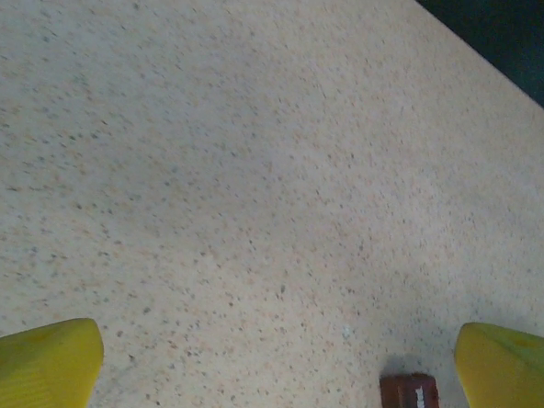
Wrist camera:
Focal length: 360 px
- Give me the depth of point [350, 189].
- ~31.7 cm
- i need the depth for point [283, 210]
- ~27.8 cm
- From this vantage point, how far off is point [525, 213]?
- ~44.7 cm
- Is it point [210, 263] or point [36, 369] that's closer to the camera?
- point [36, 369]
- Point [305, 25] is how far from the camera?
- ~34.6 cm
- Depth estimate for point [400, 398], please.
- ~25.8 cm
